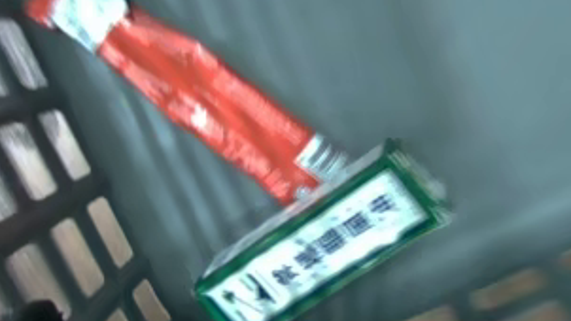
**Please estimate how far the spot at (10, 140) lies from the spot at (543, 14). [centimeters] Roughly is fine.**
Just about 20 centimeters.

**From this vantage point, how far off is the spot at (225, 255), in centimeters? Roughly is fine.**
It's 25 centimeters away.

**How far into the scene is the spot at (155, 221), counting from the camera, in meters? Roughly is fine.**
0.25 meters.

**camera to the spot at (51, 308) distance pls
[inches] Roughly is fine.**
Maybe 4 inches.

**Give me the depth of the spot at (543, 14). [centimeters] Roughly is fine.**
Roughly 22 centimeters.

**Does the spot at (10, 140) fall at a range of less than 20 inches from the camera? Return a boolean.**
True

